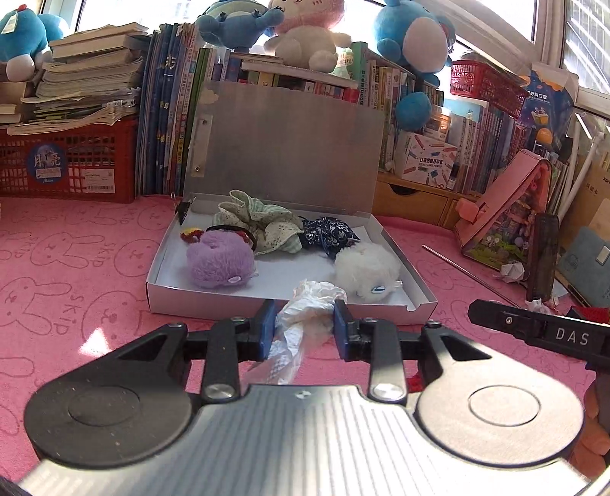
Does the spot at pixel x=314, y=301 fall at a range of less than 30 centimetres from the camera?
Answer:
yes
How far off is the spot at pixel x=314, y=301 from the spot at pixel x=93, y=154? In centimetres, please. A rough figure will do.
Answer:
44 centimetres
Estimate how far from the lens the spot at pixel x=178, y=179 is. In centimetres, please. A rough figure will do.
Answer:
43 centimetres
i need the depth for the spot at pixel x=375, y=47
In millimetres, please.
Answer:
454 millimetres
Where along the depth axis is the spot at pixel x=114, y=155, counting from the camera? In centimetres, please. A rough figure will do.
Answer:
36 centimetres
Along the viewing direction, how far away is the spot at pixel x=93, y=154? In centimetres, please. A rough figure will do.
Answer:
35 centimetres
